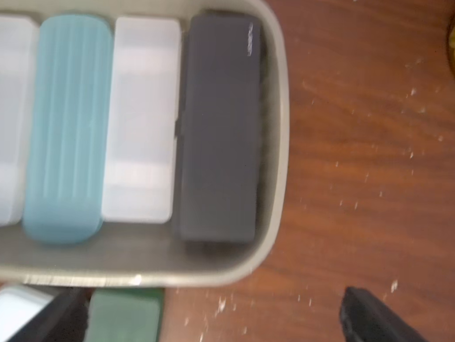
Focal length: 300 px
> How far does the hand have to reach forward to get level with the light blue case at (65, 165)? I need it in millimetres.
193 mm from the fingertips.
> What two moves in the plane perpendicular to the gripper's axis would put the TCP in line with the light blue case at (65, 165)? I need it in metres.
It's 0.136 m left and 0.069 m down.
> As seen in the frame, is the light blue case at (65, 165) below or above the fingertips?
In the frame, the light blue case at (65, 165) is above the fingertips.
